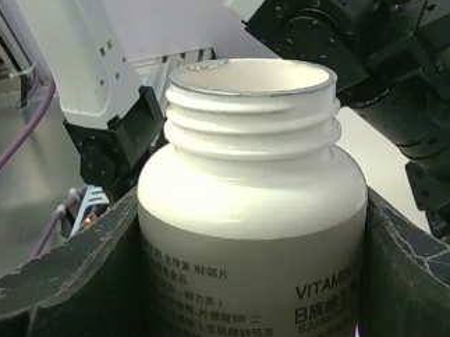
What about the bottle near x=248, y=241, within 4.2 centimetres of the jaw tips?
No
